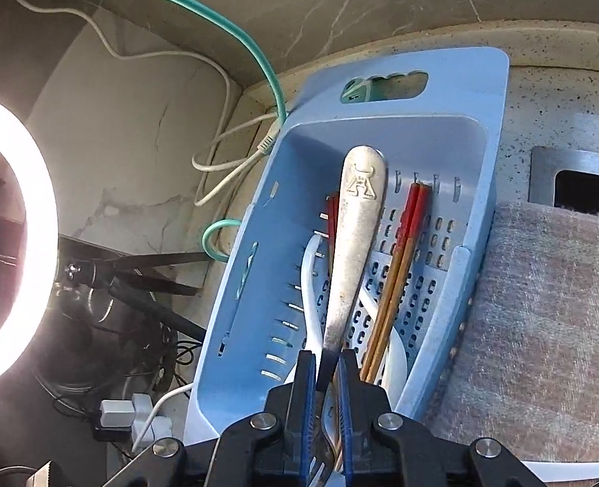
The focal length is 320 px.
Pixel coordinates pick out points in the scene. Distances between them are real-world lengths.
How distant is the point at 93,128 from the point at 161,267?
209 mm

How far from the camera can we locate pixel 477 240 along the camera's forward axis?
129 mm

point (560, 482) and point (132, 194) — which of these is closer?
point (560, 482)

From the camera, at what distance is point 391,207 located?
0.254 m

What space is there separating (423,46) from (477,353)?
0.274 metres

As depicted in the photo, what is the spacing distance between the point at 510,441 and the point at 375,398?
11.5 cm

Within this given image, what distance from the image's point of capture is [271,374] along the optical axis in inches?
11.21

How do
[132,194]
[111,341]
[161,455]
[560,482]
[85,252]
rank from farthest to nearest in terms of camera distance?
[111,341]
[132,194]
[85,252]
[560,482]
[161,455]

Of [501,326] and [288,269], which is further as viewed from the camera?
[288,269]

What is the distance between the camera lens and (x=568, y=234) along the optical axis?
133 millimetres

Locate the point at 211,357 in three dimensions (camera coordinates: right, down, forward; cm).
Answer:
(-7.7, 9.6, 25.1)

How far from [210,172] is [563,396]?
45.6 centimetres

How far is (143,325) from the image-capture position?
0.501m

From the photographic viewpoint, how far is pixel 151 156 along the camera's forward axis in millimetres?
378

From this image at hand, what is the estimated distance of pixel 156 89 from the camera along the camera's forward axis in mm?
361

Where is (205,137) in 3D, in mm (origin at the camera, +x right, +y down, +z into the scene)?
(-136, -154, 426)

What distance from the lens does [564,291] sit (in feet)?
0.419

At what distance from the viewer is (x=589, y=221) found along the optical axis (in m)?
0.124

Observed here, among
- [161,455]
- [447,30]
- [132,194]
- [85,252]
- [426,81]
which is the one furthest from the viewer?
[132,194]

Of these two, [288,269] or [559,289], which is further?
[288,269]

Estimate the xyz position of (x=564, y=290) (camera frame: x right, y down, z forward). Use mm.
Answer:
(145, 22, 128)

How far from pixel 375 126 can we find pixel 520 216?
11.3 centimetres

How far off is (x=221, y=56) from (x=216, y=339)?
0.370m
